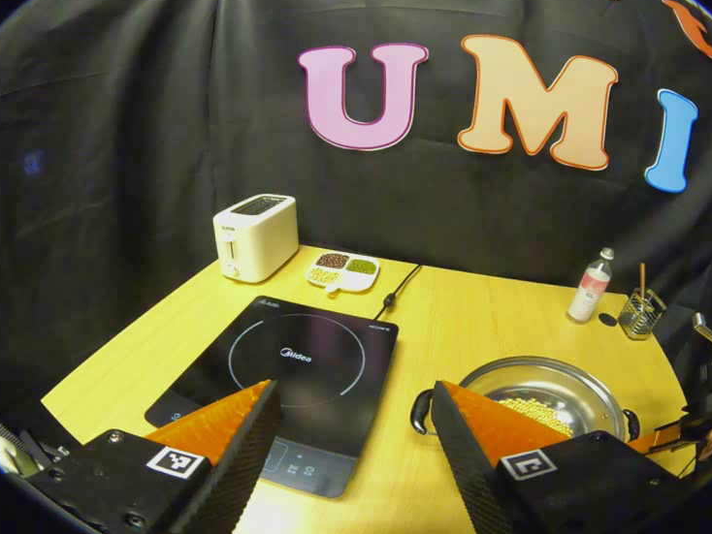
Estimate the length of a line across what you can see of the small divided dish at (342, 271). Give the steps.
True size ≈ 16.4 cm
Edge pixels: (306, 271), (378, 271)
Size in the image = 378 − 306 = 72 px
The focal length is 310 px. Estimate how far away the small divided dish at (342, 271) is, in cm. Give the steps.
Depth = focal length × true size ÷ size in the image = 310 × 16.4 ÷ 72 = 70.6 cm
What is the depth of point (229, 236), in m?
0.588
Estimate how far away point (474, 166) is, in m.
0.592
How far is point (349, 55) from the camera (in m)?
0.546
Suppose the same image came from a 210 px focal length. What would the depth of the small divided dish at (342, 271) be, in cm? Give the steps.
Depth = focal length × true size ÷ size in the image = 210 × 16.4 ÷ 72 = 47.8 cm
